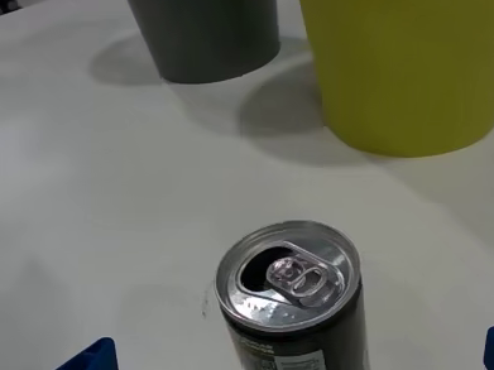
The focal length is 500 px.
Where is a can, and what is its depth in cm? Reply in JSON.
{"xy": [296, 311], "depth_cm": 16.5}
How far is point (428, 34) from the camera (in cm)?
32.7
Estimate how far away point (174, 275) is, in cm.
32.7
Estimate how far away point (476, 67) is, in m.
0.351
